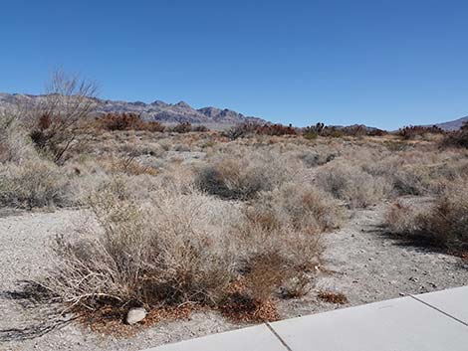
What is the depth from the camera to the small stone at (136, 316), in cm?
397.9
